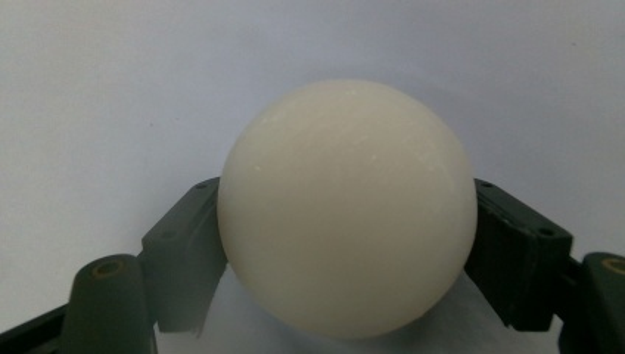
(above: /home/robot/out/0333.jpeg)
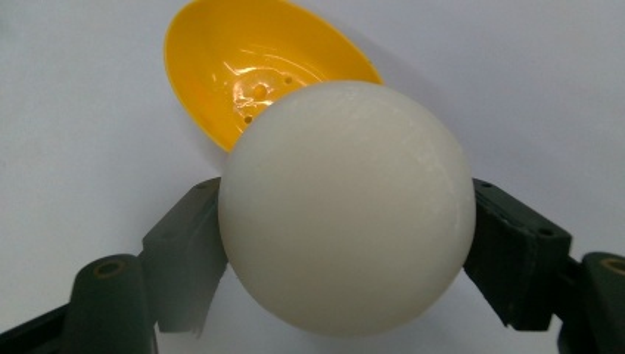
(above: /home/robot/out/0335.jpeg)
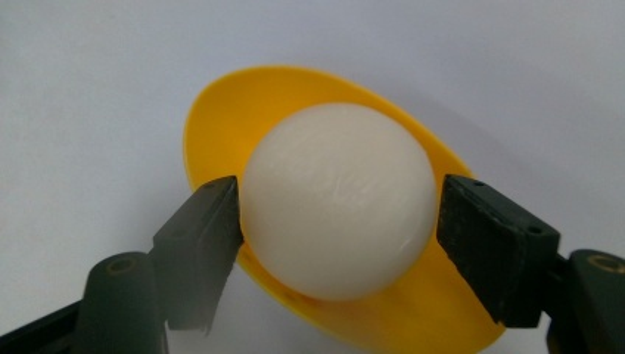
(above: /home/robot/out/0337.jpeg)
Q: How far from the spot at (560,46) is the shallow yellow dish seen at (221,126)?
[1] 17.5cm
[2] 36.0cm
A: [1] 17.5cm
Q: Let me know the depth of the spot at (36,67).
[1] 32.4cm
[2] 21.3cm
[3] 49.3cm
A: [2] 21.3cm
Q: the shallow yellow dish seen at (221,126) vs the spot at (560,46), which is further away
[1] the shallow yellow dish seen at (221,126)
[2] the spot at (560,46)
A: [2] the spot at (560,46)
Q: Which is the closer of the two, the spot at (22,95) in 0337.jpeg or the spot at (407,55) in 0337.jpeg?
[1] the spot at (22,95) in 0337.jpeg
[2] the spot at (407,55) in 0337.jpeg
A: [2] the spot at (407,55) in 0337.jpeg
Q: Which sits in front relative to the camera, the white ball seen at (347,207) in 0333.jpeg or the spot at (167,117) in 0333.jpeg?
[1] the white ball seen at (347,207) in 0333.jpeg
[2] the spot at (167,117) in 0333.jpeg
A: [1] the white ball seen at (347,207) in 0333.jpeg
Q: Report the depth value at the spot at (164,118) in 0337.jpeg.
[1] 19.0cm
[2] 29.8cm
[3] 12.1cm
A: [1] 19.0cm
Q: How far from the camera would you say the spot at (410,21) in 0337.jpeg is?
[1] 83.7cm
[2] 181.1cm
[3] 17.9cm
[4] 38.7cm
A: [3] 17.9cm
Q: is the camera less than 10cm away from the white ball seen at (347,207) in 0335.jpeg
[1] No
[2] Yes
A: [2] Yes
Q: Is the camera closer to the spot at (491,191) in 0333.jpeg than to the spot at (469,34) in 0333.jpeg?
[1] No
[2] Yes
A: [2] Yes
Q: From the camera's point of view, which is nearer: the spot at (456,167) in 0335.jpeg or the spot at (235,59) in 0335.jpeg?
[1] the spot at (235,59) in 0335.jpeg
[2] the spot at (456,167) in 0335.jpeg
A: [2] the spot at (456,167) in 0335.jpeg
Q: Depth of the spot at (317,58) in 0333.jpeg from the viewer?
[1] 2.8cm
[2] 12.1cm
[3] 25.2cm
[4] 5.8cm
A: [2] 12.1cm
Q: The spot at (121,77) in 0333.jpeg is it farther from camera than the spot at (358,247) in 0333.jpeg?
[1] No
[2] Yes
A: [2] Yes
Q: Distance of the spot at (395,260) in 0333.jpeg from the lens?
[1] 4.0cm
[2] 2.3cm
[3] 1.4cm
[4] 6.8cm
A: [4] 6.8cm
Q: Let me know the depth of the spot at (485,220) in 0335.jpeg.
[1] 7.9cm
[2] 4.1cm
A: [1] 7.9cm
